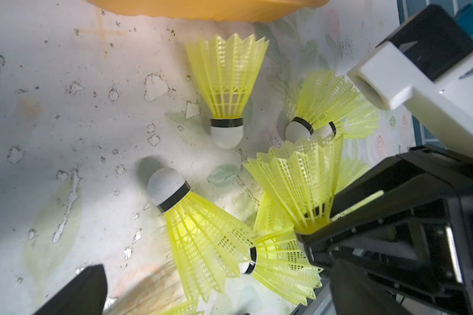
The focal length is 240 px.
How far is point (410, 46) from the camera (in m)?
0.118
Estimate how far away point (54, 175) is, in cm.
14.4
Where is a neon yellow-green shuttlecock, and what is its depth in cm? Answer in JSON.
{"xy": [296, 173], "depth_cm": 16.0}
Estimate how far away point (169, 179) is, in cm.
16.6
